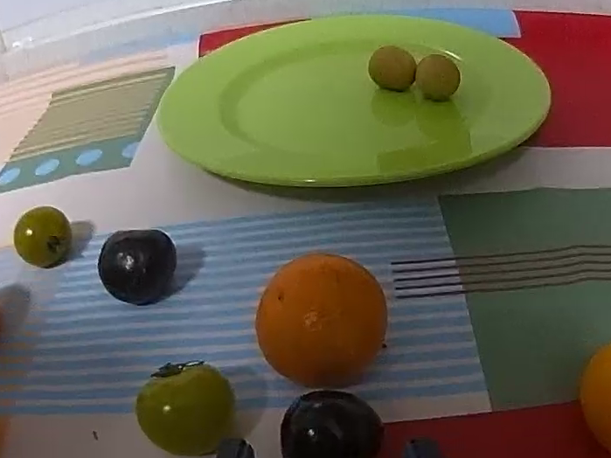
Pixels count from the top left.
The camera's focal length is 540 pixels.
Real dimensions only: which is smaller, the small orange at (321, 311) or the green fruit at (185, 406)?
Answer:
The green fruit.
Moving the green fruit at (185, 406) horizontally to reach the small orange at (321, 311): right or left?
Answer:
Right.
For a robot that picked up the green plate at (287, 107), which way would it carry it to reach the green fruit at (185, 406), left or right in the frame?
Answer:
Left.
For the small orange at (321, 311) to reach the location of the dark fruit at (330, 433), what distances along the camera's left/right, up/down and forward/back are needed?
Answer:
Right 0.003 m, down 0.031 m, back 0.014 m.
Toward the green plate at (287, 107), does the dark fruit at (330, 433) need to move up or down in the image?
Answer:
Up.
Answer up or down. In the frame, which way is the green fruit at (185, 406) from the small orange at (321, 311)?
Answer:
Down.
